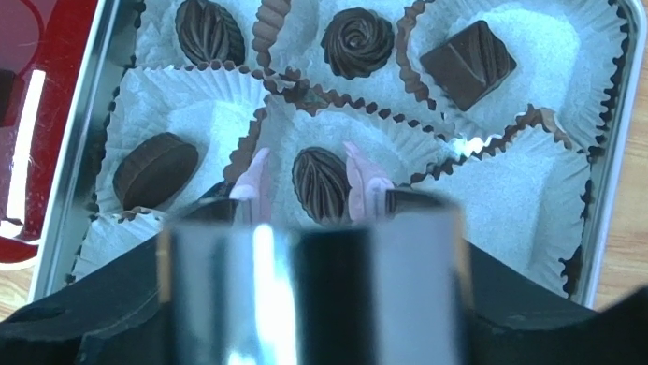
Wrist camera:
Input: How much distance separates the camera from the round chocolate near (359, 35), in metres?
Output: 0.232 metres
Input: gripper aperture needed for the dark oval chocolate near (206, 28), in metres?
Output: 0.026 metres
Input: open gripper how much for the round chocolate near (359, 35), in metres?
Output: 0.026 metres
